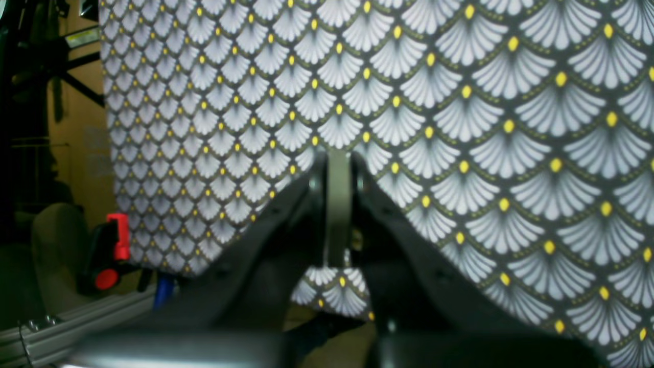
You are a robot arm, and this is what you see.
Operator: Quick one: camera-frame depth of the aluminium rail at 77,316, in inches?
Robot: 19 in
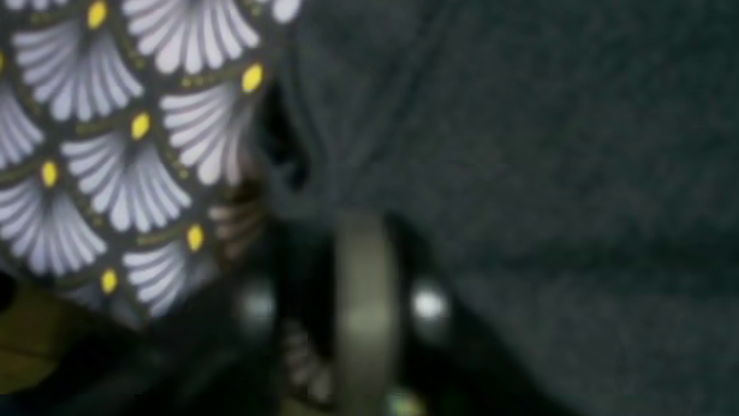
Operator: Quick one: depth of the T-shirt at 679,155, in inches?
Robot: 5 in
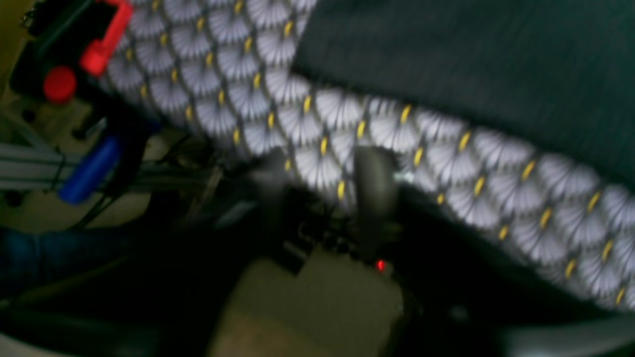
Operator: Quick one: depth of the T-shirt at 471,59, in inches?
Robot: 7 in
